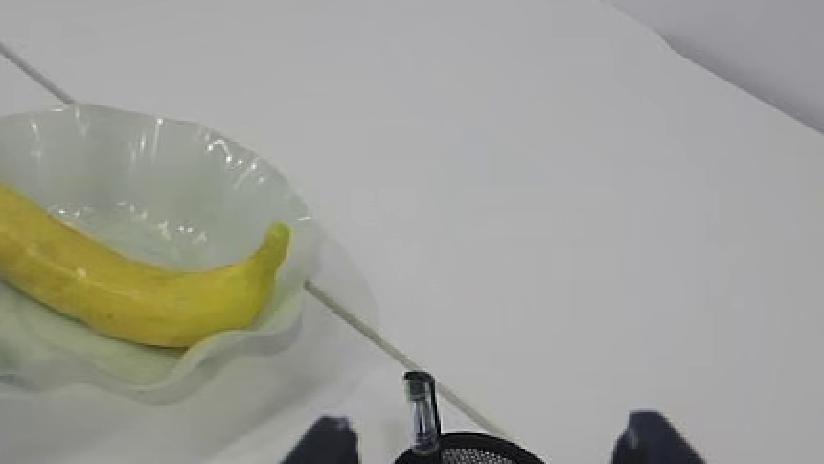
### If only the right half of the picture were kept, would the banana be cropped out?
yes

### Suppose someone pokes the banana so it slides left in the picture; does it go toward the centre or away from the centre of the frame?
away from the centre

